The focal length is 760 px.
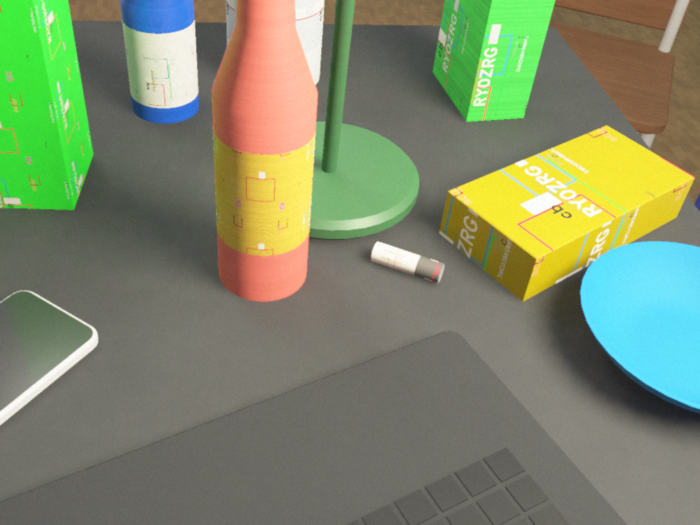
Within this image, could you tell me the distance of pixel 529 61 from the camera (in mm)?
671

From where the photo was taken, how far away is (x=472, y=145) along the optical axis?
66.9 cm

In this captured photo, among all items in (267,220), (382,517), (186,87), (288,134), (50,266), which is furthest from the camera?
(186,87)

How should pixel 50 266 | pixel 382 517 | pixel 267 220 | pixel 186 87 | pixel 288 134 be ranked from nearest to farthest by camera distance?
pixel 382 517 → pixel 288 134 → pixel 267 220 → pixel 50 266 → pixel 186 87

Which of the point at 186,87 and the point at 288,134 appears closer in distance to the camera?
the point at 288,134

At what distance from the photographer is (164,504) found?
37.6cm

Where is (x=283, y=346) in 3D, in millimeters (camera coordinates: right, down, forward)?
(-42, 52, 475)

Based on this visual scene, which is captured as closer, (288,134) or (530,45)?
(288,134)

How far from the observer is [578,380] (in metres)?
0.475

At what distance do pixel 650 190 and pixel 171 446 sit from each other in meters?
0.388

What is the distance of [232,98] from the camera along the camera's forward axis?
0.412 metres

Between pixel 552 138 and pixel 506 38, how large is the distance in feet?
0.331

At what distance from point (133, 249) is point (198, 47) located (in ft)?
1.016

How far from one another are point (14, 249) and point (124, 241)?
0.072 m

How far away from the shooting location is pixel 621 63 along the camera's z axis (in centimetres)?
184.3

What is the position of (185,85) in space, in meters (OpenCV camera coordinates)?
(-0.138, -0.149, 0.641)

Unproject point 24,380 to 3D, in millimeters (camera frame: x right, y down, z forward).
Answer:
(-183, 66, 430)

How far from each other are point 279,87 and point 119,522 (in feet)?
0.767

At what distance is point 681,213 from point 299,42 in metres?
0.368

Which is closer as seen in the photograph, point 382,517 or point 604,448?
point 382,517

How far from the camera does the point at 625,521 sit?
40.4 centimetres

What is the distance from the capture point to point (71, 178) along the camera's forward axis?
0.547 metres

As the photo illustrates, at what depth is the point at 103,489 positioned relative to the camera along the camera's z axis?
379mm
